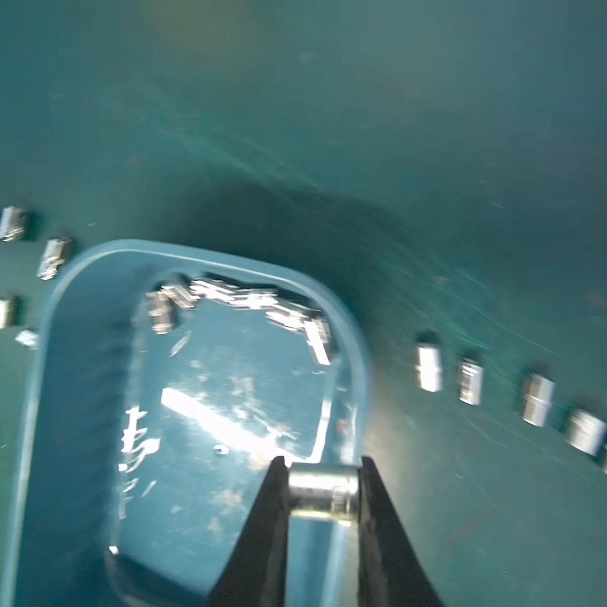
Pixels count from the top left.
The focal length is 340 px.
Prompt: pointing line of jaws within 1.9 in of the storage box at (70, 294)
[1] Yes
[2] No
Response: 2

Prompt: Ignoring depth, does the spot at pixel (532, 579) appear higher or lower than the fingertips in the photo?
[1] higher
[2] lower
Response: 2

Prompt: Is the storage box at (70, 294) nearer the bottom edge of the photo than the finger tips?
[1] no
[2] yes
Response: 1

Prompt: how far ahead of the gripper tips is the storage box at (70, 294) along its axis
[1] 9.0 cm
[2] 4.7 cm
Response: 1

